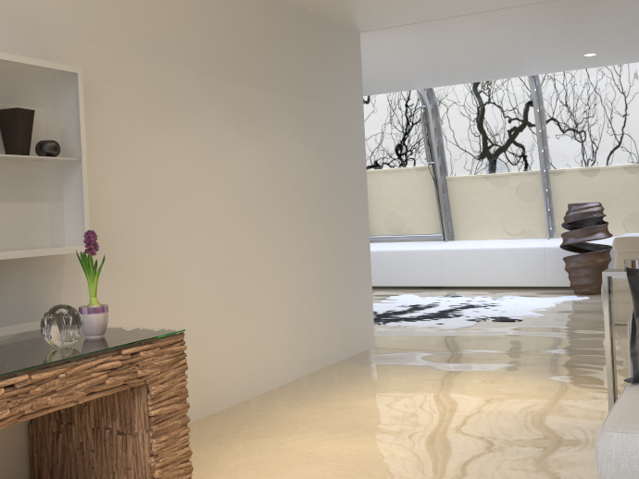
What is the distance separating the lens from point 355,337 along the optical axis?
286 inches

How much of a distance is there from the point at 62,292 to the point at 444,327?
525 centimetres

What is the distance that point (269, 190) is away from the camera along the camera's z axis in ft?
19.7

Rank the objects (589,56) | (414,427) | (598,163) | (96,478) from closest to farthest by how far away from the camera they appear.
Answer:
(96,478) < (414,427) < (589,56) < (598,163)

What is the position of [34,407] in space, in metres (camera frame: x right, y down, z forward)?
(-1.01, 0.60, 2.89)

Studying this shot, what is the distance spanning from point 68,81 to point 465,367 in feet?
12.8

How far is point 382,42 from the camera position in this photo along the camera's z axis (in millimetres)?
8021

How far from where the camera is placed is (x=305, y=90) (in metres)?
6.54

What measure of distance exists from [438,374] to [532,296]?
17.7 ft

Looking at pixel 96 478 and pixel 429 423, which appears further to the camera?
pixel 429 423

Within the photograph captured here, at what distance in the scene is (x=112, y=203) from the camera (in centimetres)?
444

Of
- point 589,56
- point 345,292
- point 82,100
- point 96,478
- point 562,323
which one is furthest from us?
point 589,56

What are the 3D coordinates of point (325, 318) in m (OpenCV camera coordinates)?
(0.05, 0.65, 6.75)

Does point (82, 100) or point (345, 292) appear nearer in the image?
point (82, 100)

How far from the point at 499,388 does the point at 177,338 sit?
2822 mm

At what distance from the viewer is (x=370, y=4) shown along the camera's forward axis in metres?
6.52

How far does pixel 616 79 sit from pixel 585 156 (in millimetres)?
1160

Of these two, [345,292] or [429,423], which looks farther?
[345,292]

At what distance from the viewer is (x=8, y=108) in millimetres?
3581

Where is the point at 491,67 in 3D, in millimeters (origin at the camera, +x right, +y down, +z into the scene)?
(2038, -2057, 9857)

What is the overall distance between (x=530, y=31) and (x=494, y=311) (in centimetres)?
338

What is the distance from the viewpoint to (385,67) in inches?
372

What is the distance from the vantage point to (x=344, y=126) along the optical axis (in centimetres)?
718
